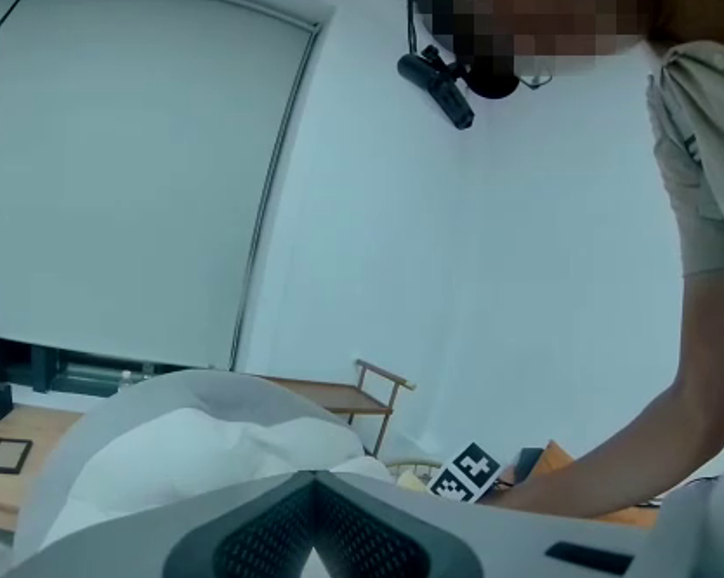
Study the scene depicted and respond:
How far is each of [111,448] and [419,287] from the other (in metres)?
1.40

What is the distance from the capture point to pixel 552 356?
1062 millimetres

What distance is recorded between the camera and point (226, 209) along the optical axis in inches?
41.52

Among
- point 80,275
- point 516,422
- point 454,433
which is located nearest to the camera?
point 80,275

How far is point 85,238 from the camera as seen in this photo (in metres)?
0.72

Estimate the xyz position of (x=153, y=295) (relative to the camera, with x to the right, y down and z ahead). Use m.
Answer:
(-0.859, -0.003, 0.883)

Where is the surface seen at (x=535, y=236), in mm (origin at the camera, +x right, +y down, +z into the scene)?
(877, -283, 1266)

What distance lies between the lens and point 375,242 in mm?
1272

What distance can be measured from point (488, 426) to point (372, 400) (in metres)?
0.66

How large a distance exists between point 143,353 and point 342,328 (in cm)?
91.0

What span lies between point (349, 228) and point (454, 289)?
0.77 meters

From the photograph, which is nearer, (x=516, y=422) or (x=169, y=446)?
(x=169, y=446)

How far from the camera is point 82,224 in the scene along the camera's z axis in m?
0.70

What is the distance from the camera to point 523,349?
117.6cm

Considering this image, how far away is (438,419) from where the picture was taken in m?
1.40

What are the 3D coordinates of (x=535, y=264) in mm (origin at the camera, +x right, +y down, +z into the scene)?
(857, -142, 1238)

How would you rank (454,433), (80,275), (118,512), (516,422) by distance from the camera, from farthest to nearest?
(454,433), (516,422), (80,275), (118,512)

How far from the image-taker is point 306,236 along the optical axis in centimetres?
108.3

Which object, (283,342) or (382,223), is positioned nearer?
(283,342)

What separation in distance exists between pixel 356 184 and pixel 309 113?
1.253 ft

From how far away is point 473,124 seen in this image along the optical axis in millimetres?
1670

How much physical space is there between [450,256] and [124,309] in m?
1.69
